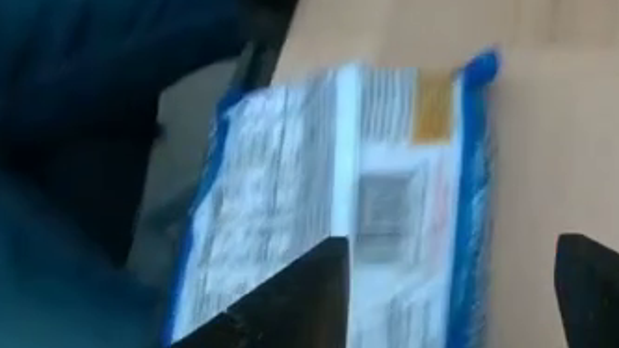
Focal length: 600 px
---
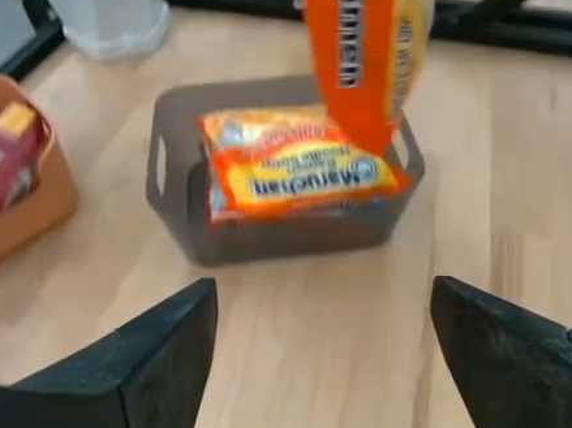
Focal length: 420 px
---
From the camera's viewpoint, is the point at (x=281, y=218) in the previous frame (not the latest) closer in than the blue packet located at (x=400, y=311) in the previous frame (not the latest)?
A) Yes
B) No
B

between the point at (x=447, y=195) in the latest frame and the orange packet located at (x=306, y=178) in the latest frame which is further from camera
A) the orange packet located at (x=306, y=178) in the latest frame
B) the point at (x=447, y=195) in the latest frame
B

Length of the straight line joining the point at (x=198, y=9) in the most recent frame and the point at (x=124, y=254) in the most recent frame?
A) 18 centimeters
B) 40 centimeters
B

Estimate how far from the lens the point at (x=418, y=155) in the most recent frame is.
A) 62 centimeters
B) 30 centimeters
B

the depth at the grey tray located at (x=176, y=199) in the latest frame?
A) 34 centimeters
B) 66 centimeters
A

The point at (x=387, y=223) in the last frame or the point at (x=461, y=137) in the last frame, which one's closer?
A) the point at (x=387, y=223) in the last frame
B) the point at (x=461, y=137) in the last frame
A

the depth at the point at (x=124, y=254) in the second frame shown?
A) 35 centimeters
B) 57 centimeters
A

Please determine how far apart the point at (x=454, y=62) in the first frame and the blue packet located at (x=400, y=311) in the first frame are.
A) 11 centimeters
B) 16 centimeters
A

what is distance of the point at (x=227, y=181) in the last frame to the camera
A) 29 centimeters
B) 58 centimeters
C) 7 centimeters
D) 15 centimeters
A

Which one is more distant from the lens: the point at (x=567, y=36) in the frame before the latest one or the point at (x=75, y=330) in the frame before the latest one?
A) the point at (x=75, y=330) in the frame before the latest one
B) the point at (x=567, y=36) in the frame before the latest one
A

